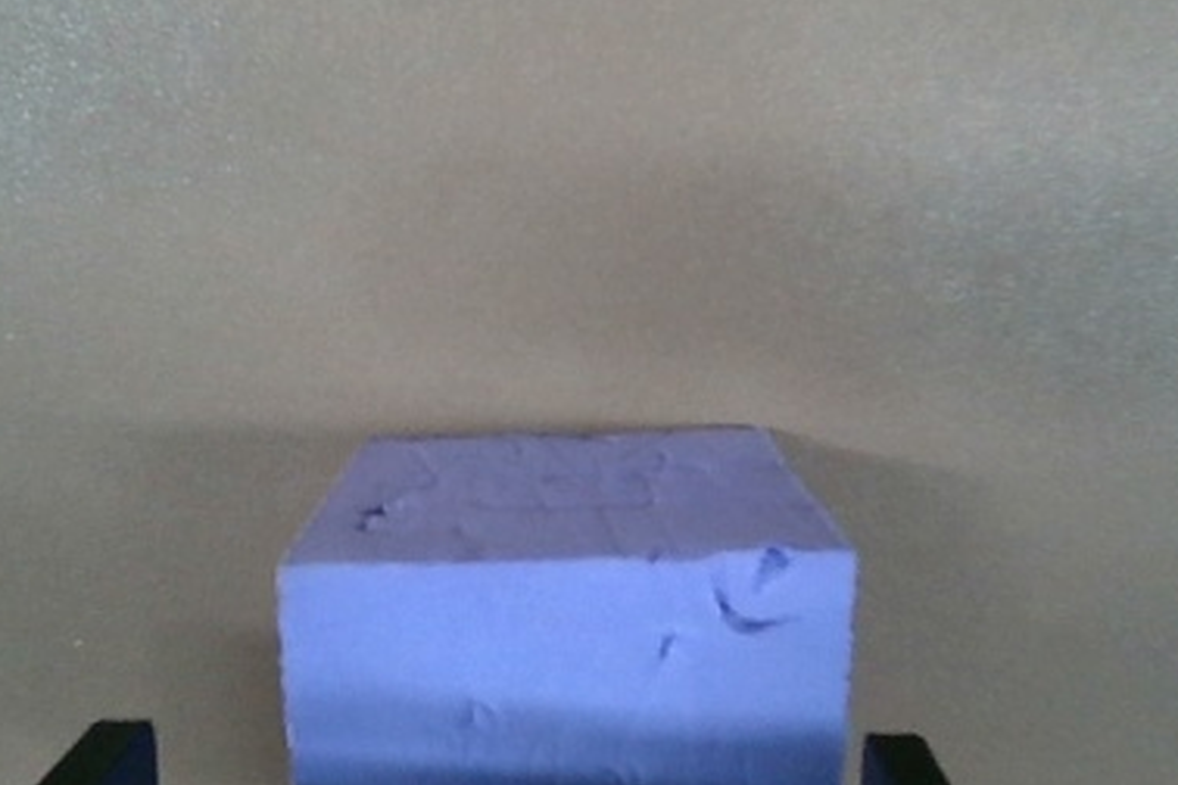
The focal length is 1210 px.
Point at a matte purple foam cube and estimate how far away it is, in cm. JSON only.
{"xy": [565, 649], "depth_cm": 13.1}
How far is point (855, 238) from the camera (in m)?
0.185
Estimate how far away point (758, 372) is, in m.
0.187
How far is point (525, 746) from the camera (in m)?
0.132
